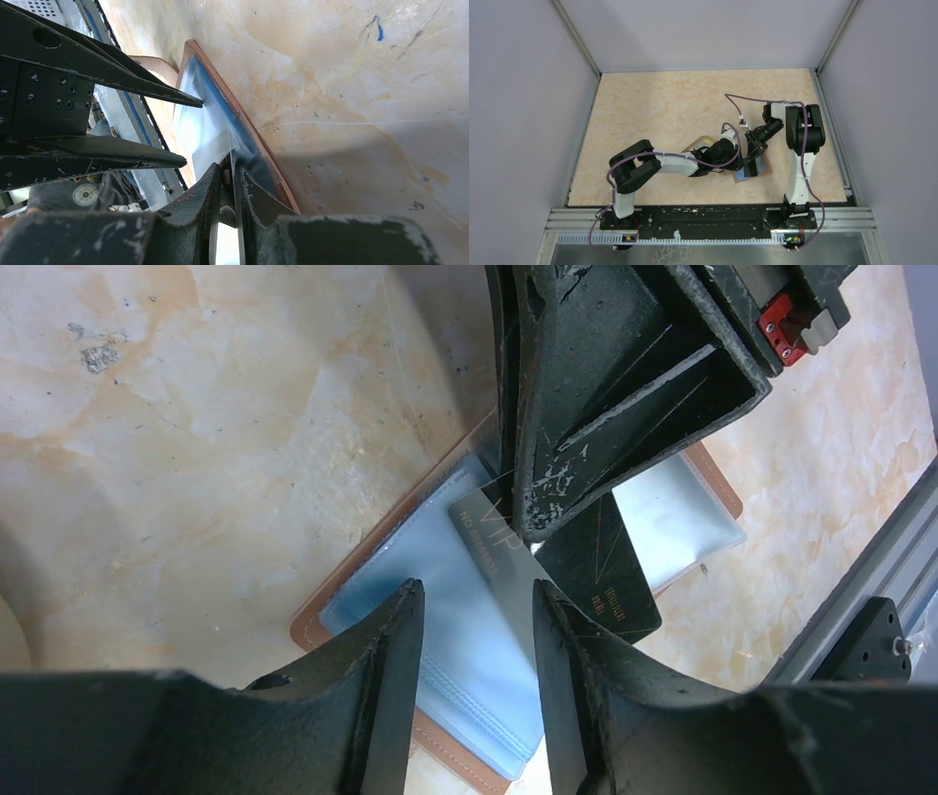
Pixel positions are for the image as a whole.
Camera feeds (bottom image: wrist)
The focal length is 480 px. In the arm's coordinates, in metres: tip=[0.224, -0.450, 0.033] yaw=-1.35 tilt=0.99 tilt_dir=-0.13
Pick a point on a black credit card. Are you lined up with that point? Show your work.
Black credit card: at (603, 574)
Spot straight below the gripper: (455, 587)
Offset right in the image ≈ 0.051 m
Offset up in the image ≈ 0.005 m
Image right, in the arm's axes = (cos(yaw), sin(yaw)) = (cos(-1.35), sin(-1.35)) = (0.219, -0.976)
Image up, in the arm's axes = (-sin(yaw), cos(yaw)) = (0.976, 0.219)
Move = offset right × image right + offset up × image up = 0.051 × (0.219, -0.976) + 0.005 × (0.976, 0.219) = (0.016, -0.049) m
Target = tip + move = (0.224, -0.450) + (0.016, -0.049) = (0.240, -0.499) m
Distance to move = √(0.016² + (-0.049)²) = 0.052 m
Lined up (within 0.02 m)? 0.052 ≥ 0.02, so no
